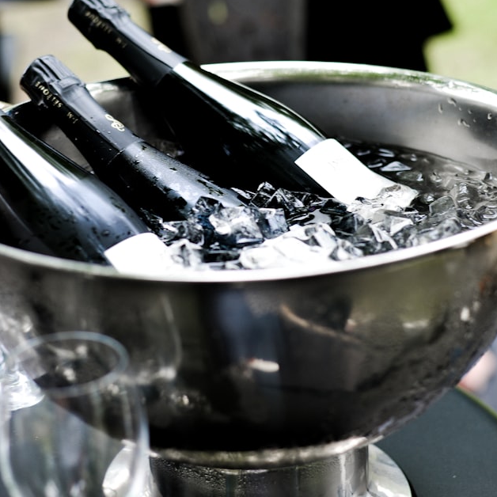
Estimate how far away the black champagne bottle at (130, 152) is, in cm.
99.6
